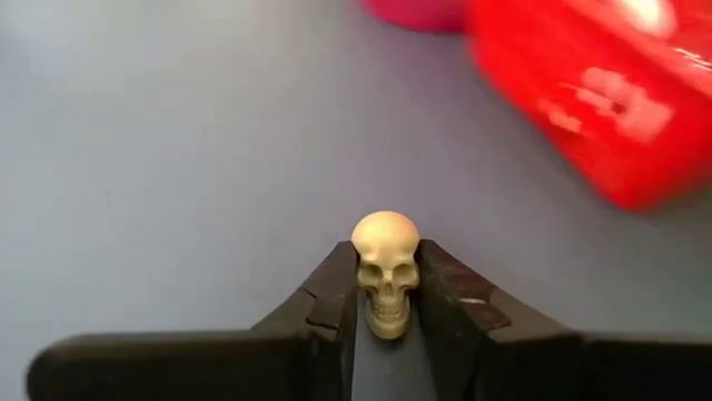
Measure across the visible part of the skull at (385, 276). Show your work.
Physical size ≈ 3.5 cm
Endpoints: (385, 212), (385, 339)
Size in pixels = 339 - 212 = 127 px
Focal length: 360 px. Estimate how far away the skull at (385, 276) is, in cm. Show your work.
Distance from the camera = focal length · physical size / size in pixels = 360 · 3.5 / 127 = 9.9 cm
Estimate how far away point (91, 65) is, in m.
0.21
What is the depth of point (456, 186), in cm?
13.0
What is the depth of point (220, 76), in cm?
18.6
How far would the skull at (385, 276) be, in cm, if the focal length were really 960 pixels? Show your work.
Distance from the camera = focal length · physical size / size in pixels = 960 · 3.5 / 127 = 26.5 cm
